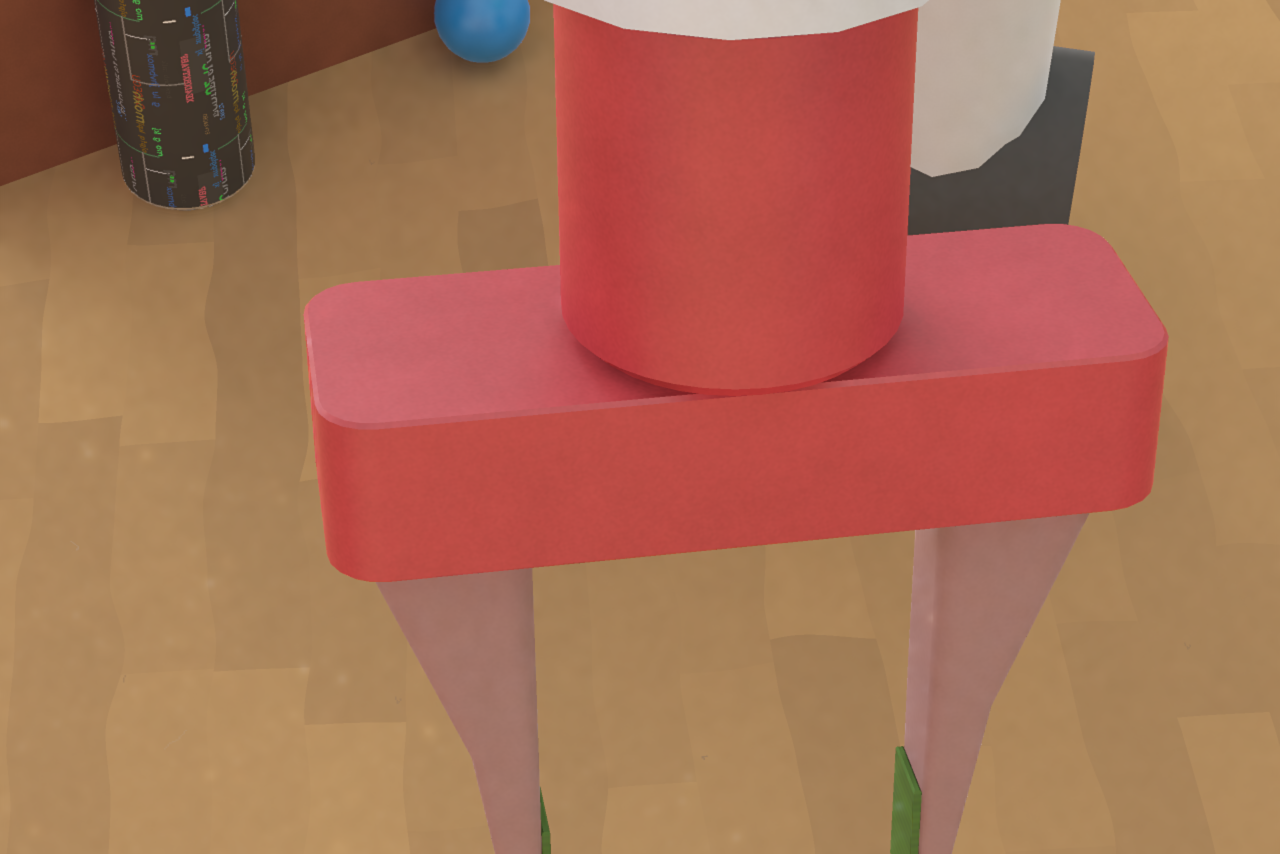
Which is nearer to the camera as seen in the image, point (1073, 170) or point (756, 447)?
point (756, 447)

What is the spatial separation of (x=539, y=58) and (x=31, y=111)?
213mm

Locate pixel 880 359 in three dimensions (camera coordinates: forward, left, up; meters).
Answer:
(0.440, -0.038, 0.011)

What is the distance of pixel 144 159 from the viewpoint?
1.07m

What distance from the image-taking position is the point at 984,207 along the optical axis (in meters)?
0.94

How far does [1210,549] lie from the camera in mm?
984

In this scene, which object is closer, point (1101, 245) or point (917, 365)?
point (917, 365)

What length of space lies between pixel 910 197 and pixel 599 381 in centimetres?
52.8

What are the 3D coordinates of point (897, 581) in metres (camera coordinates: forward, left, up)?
(0.972, -0.090, -0.054)

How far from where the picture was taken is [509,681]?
0.47 metres

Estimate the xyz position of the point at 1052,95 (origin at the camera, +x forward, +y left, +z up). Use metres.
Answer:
(0.945, -0.141, 0.113)

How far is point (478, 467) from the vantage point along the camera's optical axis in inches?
16.98

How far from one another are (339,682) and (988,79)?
0.30 m

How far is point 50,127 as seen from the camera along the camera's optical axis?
109.7 cm

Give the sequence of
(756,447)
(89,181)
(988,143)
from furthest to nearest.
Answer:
(89,181) → (988,143) → (756,447)

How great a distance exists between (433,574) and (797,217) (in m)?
0.08

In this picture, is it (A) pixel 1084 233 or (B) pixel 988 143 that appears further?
(B) pixel 988 143

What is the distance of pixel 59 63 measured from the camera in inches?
42.47

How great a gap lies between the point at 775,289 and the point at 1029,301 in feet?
0.19

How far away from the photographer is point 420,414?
427mm

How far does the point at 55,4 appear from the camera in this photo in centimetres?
105.9

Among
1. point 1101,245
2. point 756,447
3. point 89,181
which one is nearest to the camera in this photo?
point 756,447

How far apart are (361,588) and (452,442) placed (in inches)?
21.45
